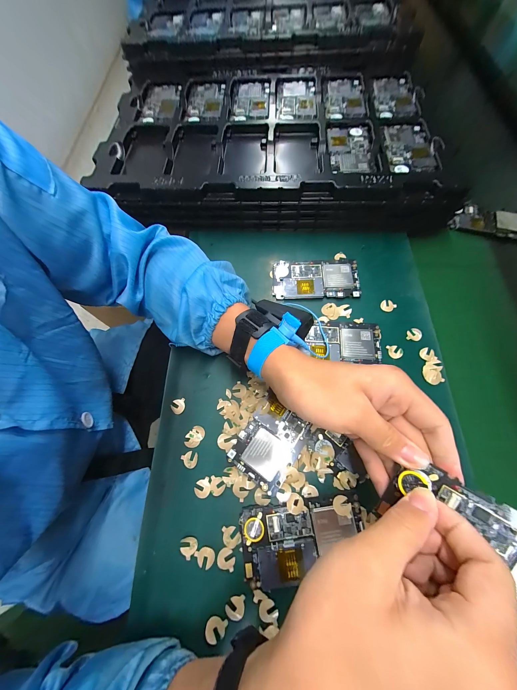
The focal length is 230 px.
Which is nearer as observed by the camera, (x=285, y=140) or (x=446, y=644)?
(x=446, y=644)

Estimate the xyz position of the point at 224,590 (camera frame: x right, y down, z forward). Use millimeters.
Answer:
(-32, 236, 218)

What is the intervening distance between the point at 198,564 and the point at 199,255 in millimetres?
335

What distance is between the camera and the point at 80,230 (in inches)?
8.90

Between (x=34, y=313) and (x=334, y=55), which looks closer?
(x=34, y=313)

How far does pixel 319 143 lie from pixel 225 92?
22.7 centimetres

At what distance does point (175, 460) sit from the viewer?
0.855 feet

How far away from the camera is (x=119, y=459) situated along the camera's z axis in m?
0.369

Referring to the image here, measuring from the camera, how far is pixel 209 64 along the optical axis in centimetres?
41.0

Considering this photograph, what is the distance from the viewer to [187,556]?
228mm

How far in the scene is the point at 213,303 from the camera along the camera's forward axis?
245 mm

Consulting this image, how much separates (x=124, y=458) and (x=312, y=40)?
2.695 feet

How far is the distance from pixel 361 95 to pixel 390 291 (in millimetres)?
374

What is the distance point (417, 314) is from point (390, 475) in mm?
230

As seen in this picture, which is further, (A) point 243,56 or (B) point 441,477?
(A) point 243,56

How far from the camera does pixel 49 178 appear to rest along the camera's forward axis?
0.666 feet

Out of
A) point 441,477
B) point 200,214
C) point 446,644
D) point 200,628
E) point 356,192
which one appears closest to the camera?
point 446,644

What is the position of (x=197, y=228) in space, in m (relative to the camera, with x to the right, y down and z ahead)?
(-0.101, -0.195, 0.378)

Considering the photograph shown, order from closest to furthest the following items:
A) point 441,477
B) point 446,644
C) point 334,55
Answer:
point 446,644 < point 441,477 < point 334,55

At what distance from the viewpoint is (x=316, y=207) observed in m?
0.348

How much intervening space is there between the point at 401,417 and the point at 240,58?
0.677m

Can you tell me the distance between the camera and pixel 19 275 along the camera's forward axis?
0.206 meters

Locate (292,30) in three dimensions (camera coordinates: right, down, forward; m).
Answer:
(0.067, -0.613, 0.442)
